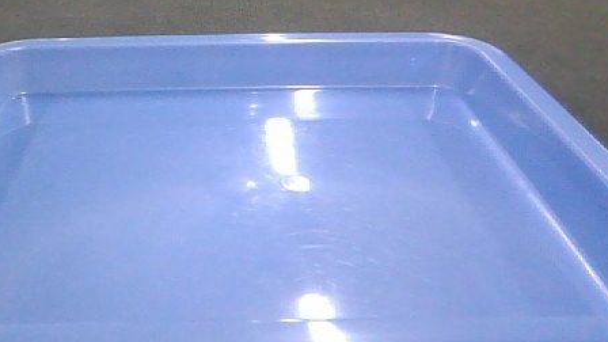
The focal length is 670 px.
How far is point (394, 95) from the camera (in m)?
0.43
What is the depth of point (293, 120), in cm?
39.3
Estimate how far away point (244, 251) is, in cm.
28.6
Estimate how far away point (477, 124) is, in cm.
38.3
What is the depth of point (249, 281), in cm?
26.9
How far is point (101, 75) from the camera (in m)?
0.43
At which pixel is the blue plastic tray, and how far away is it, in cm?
(401, 197), 32.0 cm
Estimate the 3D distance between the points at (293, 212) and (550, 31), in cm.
33.7
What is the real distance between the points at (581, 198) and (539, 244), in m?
0.03
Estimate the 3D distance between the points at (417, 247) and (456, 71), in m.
0.17
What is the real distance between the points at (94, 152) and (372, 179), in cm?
14.9
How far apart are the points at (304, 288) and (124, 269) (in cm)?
7.4
